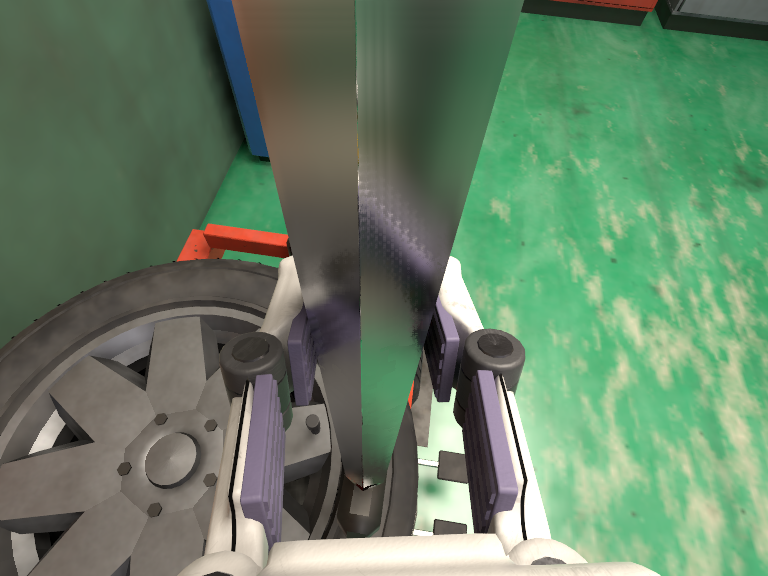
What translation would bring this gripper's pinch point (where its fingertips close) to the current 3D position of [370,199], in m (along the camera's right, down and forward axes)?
(0.002, -0.019, -0.078)

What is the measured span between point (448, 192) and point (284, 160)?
0.082 ft

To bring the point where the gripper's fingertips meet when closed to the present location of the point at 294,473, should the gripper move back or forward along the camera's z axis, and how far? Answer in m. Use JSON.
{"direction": "forward", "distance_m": 0.354}

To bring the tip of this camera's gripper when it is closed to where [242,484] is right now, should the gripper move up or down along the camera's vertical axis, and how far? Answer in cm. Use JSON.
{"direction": "down", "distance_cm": 2.7}

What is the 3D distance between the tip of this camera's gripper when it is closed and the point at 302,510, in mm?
426

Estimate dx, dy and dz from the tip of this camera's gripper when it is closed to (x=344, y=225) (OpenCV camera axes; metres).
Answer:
(-0.002, -0.016, -0.072)

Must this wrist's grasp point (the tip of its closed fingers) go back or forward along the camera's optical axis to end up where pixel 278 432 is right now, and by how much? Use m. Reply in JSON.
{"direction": "back", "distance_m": 0.043}

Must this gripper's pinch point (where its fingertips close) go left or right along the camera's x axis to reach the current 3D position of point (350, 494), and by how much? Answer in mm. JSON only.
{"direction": "left", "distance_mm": 22}

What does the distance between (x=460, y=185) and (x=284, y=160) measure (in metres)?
0.027

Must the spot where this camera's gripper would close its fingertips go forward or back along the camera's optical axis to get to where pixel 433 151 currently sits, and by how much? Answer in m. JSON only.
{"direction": "back", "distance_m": 0.081}

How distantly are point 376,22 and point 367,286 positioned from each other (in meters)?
0.045

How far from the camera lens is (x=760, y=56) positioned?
8.533 ft

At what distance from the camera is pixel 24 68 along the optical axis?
885 mm

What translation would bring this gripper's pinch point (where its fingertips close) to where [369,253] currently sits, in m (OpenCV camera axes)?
(0.002, -0.012, -0.067)

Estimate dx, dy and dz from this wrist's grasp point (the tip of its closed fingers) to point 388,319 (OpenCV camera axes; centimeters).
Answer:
(0.5, 0.0, -4.4)

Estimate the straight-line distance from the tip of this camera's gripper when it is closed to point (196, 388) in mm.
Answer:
472

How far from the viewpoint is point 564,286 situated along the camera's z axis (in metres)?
1.638

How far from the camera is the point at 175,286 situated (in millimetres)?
582

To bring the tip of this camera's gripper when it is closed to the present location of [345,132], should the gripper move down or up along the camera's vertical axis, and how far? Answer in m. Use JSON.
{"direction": "up", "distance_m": 0.025}

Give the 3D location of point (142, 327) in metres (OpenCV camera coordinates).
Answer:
(-0.321, 0.053, 0.562)
